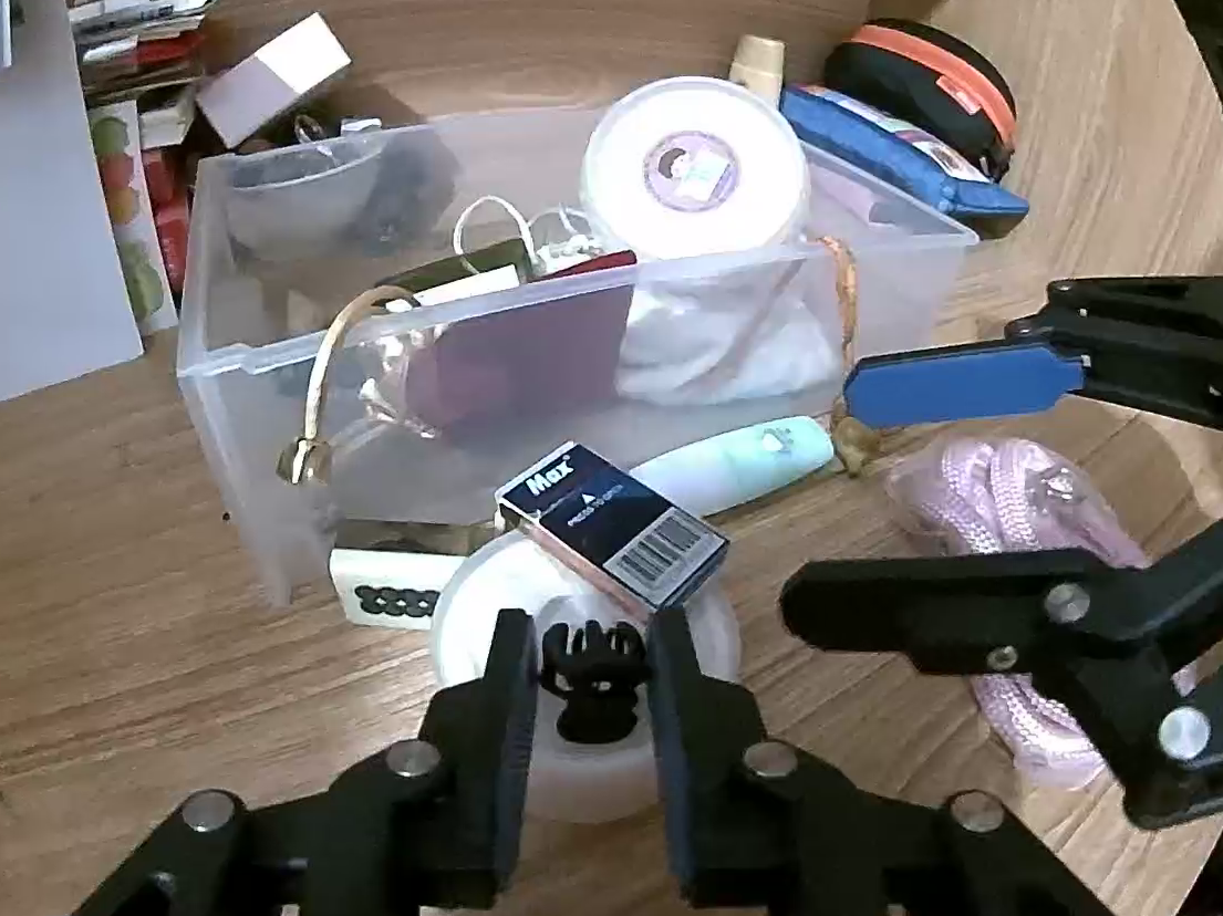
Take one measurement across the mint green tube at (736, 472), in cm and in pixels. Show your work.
Actual size ≈ 2.3 cm
Edge pixels: (723, 433), (747, 503)
Apparent size = √((747 - 723)² + (503 - 433)²) = 74 px
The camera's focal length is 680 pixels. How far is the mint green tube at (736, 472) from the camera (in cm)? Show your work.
Depth = focal length × actual size / apparent size = 680 × 2.3 / 74 = 21.1 cm
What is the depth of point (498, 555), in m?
0.149
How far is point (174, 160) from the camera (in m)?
0.236
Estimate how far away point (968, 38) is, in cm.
38.3
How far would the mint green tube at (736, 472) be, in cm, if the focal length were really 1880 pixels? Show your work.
Depth = focal length × actual size / apparent size = 1880 × 2.3 / 74 = 58.4 cm
